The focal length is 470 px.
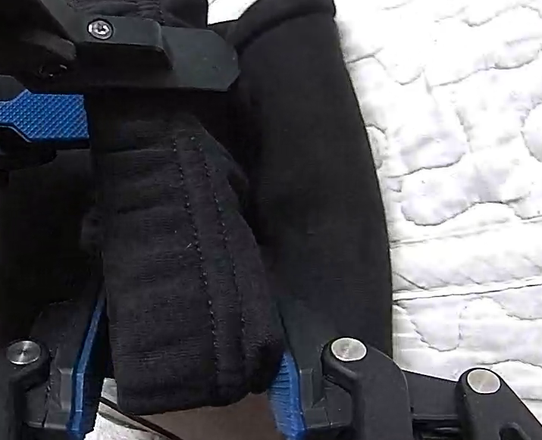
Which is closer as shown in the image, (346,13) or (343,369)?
(343,369)

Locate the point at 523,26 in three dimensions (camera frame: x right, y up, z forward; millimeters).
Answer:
(69, 46, 102)

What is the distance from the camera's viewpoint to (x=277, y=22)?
0.134m

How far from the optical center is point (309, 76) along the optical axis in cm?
13.1

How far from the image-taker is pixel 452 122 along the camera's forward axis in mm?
120

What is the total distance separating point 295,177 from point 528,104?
2.68 inches

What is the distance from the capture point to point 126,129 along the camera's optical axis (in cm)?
10.1

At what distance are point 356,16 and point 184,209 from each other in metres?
0.088

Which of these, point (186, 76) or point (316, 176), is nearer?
point (186, 76)

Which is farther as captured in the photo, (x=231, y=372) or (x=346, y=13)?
(x=346, y=13)

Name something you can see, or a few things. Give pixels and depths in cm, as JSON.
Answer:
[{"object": "pants", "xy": [204, 243], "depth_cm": 9.8}]

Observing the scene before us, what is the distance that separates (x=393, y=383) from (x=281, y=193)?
0.070 meters

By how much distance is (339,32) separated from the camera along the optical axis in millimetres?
143

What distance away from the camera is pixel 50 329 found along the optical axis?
0.087m

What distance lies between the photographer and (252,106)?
0.453ft

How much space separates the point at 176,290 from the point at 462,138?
0.083m

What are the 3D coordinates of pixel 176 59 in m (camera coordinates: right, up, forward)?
(-0.023, 0.039, 0.107)

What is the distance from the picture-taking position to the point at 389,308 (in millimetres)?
128
